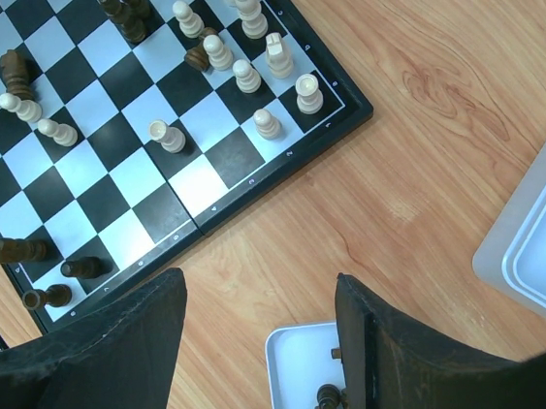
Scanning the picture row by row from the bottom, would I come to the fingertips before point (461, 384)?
no
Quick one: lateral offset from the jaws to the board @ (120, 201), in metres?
left 0.105 m
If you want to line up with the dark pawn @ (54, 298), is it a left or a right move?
left
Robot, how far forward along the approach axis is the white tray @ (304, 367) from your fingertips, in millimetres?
29 mm
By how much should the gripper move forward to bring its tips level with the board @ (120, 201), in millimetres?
123 mm
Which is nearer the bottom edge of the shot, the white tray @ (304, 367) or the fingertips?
the white tray @ (304, 367)
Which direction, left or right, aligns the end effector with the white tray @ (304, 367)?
right
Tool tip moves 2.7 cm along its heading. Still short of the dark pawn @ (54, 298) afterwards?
yes
